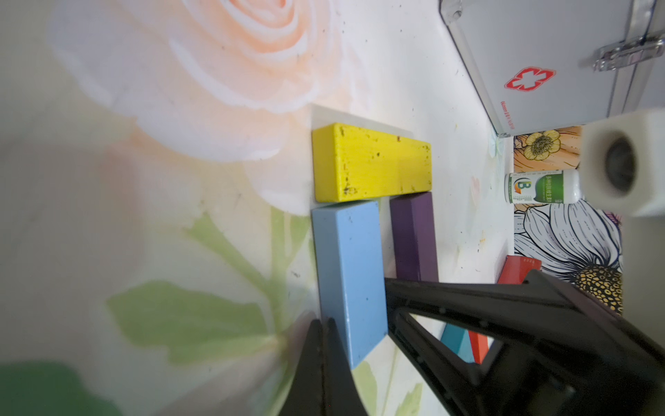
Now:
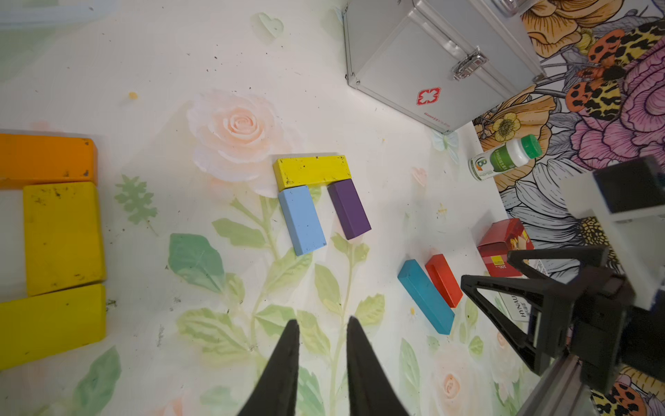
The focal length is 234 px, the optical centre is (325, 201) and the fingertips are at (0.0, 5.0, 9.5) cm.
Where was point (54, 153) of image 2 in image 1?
out of view
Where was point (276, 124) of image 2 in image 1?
[332, 29]
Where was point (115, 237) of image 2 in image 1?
out of view
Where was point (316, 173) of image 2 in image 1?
[392, 175]
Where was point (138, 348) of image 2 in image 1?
out of view
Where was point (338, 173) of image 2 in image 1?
[419, 179]
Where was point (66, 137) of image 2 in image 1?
out of view
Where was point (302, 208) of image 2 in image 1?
[364, 257]
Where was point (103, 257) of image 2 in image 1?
out of view
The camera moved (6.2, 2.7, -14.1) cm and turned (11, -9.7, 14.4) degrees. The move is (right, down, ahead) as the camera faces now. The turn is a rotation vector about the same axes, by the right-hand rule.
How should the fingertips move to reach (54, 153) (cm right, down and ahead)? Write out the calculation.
Match in image 1: out of view, so can't triangulate
Depth ~ 14.6 cm
Right of the camera ~ -17.0 cm
Down from the camera ~ -2.8 cm
Offset = (right, down, depth) - fingertips = (-17.0, -2.8, 14.6) - (0.0, 5.0, 9.5) = (-17.0, -7.8, 5.1) cm
Between the fingers? no
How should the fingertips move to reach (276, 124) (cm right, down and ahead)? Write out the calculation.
Match in image 1: (332, 29)
Lens distortion: small
Without the rotation = (332, 29) rotated by (-11, 9.7, -14.4) degrees = (335, 88)
Shift in x = 335 - 276 = 59 px
Pixels from centre = 335 - 325 = 10 px
Depth = (focal length * move right - pixels from centre * move ahead) / shift = (234 * 6.2 - 10 * (-14.1)) / 59 = (1450.8 - (-141)) / 59 = 1591.8 / 59 = 27.0 cm
Right of the camera ~ -5.7 cm
Down from the camera ~ -8.3 cm
Offset = (right, down, depth) - fingertips = (-5.7, -8.3, 27.0) - (0.0, 5.0, 9.5) = (-5.7, -13.3, 17.5) cm
Between the fingers? no
